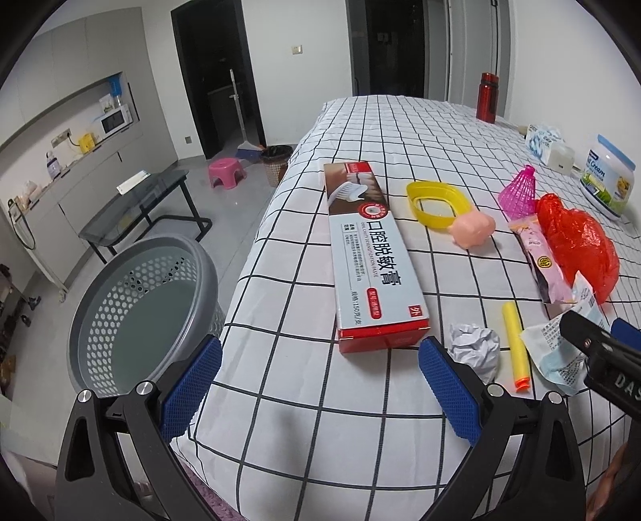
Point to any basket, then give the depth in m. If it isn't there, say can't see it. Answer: <120, 281>, 0.305 m
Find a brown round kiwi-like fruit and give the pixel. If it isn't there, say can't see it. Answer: can't see it
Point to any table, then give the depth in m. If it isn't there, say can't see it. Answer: <305, 421>, 0.125 m
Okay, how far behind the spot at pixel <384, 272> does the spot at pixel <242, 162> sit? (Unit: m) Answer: 1.921 m farther.
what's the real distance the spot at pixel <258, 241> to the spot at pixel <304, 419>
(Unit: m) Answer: Close to 0.168 m.
